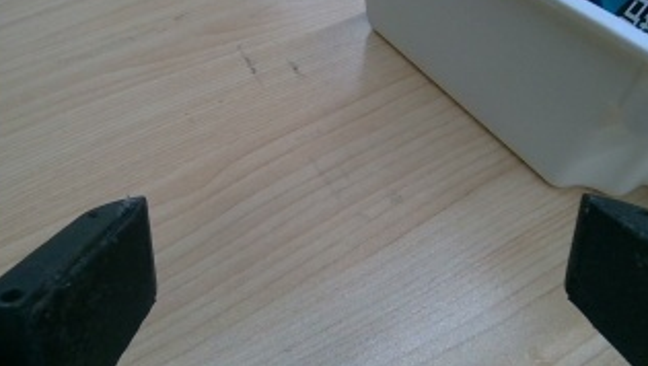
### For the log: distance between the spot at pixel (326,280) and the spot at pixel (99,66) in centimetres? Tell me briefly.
About 19.8 cm.

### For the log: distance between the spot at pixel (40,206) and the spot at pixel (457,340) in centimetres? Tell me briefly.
About 19.2 cm.

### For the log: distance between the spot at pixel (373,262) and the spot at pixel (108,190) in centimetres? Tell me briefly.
About 12.9 cm.

